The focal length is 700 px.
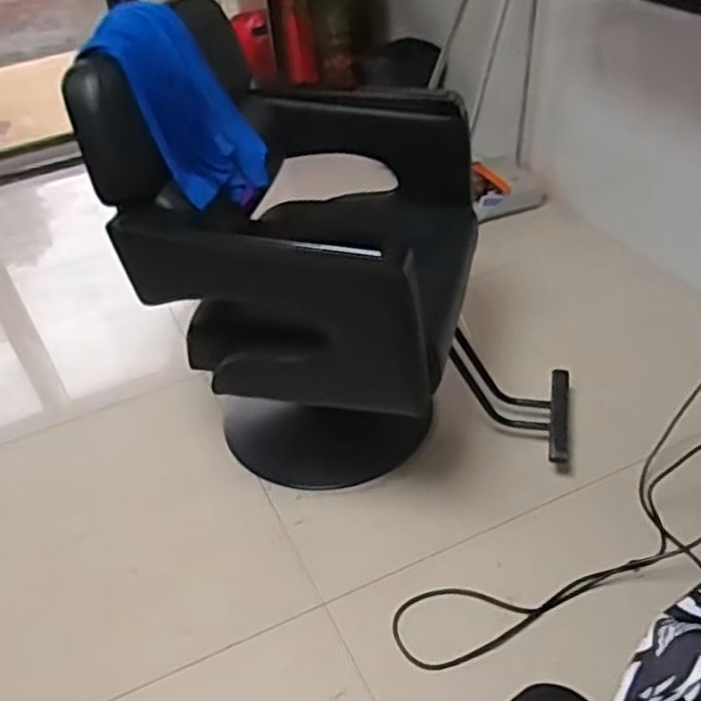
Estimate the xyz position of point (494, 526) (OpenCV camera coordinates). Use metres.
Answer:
(0.277, 0.343, 1.320)

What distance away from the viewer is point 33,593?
1305mm

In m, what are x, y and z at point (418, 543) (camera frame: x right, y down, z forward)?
(0.132, 0.377, 1.321)

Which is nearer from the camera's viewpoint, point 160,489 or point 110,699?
point 110,699

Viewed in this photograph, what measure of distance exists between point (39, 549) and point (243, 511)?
1.382 ft

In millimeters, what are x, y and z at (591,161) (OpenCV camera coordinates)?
(673, -513, 2066)

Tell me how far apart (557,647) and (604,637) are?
8.1 centimetres

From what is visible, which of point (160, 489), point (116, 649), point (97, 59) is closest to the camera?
point (97, 59)

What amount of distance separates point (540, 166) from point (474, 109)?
0.835 feet

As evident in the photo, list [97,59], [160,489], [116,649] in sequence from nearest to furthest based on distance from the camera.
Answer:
[97,59], [116,649], [160,489]

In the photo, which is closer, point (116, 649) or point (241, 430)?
point (116, 649)

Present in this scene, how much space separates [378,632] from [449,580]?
0.168m

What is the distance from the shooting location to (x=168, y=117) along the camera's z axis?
3.793ft

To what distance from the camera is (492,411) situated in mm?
1457

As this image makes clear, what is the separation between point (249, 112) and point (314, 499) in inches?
30.48

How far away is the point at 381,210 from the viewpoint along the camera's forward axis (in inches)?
60.72

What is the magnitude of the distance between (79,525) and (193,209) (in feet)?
2.339

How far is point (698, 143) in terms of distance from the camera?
1.821 metres

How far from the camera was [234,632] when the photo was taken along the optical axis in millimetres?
1240

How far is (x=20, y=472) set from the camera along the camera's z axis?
5.024 ft

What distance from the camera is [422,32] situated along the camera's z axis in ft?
8.012

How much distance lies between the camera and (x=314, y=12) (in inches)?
95.67

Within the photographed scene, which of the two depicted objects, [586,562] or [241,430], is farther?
[241,430]
